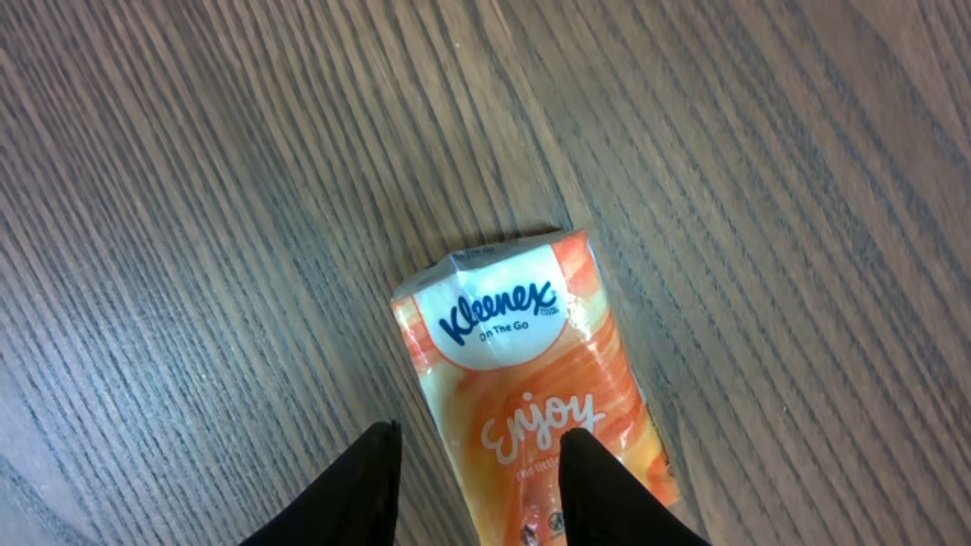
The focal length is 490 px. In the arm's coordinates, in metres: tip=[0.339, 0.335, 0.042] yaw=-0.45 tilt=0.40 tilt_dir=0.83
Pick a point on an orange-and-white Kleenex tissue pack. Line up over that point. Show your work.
Orange-and-white Kleenex tissue pack: at (504, 316)
Going straight down, the gripper lands at: (470, 415)
Offset right in the picture ≈ 0.007 m
Offset up in the picture ≈ 0.024 m
Picture right, in the arm's axes = (cos(yaw), sin(yaw)) = (cos(-0.45), sin(-0.45)) = (0.900, -0.435)
Picture up, in the arm's axes = (-sin(yaw), cos(yaw)) = (0.435, 0.900)
Move = offset right * picture right + offset up * picture up = 0.007 * (0.900, -0.435) + 0.024 * (0.435, 0.900) = (0.017, 0.019) m
Goal = tip + move = (0.339, 0.335) + (0.017, 0.019) = (0.356, 0.354) m
Distance to move = sqrt(0.017^2 + 0.019^2) = 0.025 m
Lined up before moving (within 0.02 m)? 0.025 >= 0.02, so no
